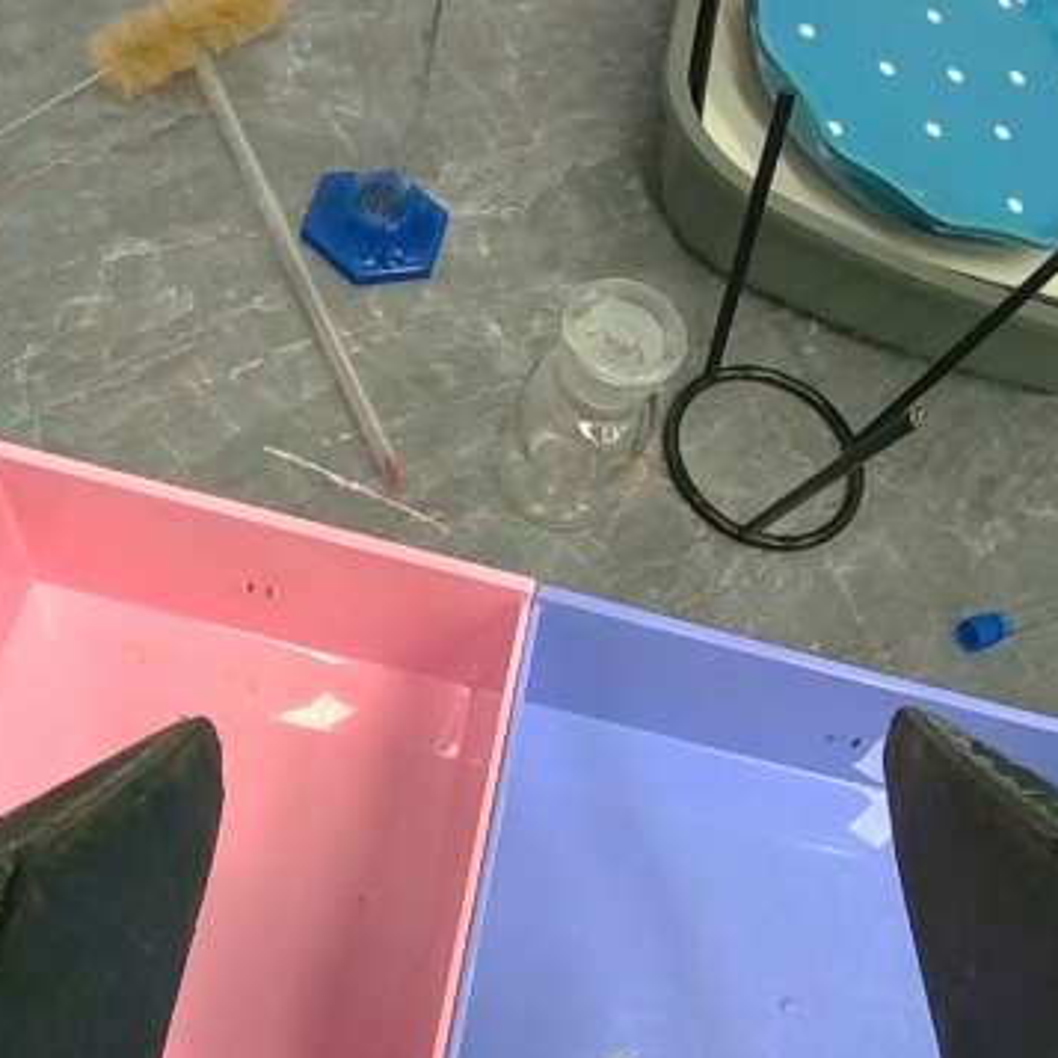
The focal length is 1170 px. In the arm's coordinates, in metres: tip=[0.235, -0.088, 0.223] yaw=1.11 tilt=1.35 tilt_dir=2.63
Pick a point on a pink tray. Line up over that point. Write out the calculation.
Pink tray: pixel (96, 606)
Going straight down, the gripper lands at: (390, 986)
Offset right in the image ~ -0.098 m
Offset up in the image ~ 0.109 m
Image right, in the arm's axes = (cos(yaw), sin(yaw)) = (cos(1.11), sin(1.11)) = (0.445, 0.896)
Image up, in the arm's axes = (-sin(yaw), cos(yaw)) = (-0.896, 0.445)
Move = offset right * image right + offset up * image up = -0.098 * (0.445, 0.896) + 0.109 * (-0.896, 0.445) = (-0.141, -0.039) m
Target = tip + move = (0.235, -0.088) + (-0.141, -0.039) = (0.094, -0.127) m
Distance to move = sqrt((-0.141)**2 + (-0.039)**2) = 0.146 m
Lined up before moving (within 0.02 m)? 0.146 >= 0.02, so no
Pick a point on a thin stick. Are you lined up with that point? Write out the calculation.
Thin stick: pixel (333, 342)
Going straight down, the gripper lands at: (390, 986)
Offset right in the image ~ -0.036 m
Offset up in the image ~ 0.222 m
Image right, in the arm's axes = (cos(yaw), sin(yaw)) = (cos(1.11), sin(1.11)) = (0.445, 0.896)
Image up, in the arm's axes = (-sin(yaw), cos(yaw)) = (-0.896, 0.445)
Move = offset right * image right + offset up * image up = -0.036 * (0.445, 0.896) + 0.222 * (-0.896, 0.445) = (-0.215, 0.067) m
Target = tip + move = (0.235, -0.088) + (-0.215, 0.067) = (0.020, -0.021) m
Distance to move = sqrt((-0.215)**2 + 0.067**2) = 0.225 m
Lined up (within 0.02 m)? 0.225 >= 0.02, so no
